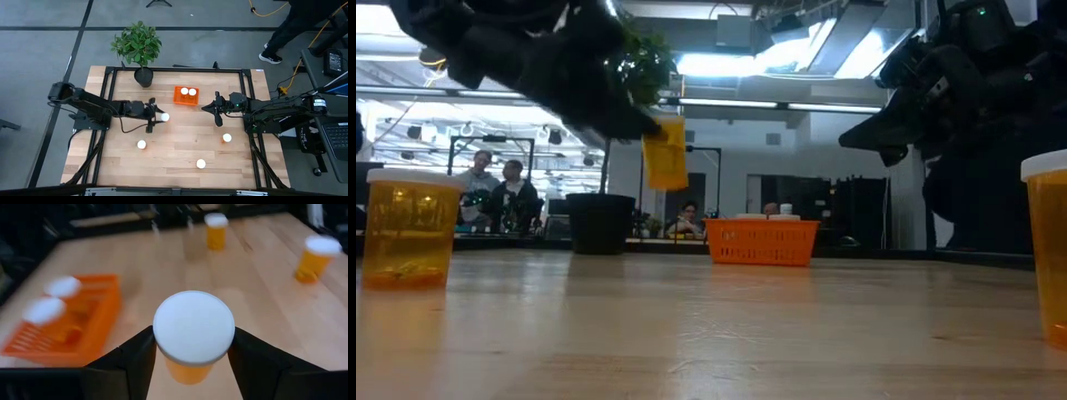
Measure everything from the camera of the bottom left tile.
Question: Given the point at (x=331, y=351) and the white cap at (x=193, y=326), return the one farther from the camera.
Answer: The point at (x=331, y=351).

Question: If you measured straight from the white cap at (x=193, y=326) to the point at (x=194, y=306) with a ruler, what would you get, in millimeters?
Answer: 14 mm.

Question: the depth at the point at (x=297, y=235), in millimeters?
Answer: 419 mm.

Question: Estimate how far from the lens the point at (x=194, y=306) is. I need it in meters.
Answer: 0.108 m.

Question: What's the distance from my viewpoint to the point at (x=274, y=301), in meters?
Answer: 0.288 m.

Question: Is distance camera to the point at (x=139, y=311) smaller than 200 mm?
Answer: No.

